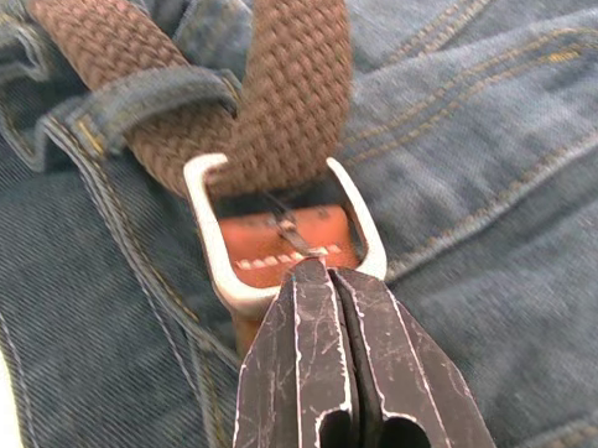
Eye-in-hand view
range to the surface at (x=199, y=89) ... 0.123m
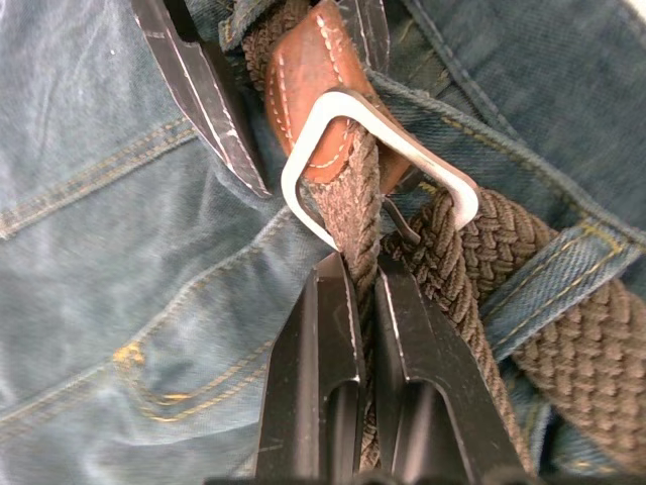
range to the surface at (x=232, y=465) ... 0.161m
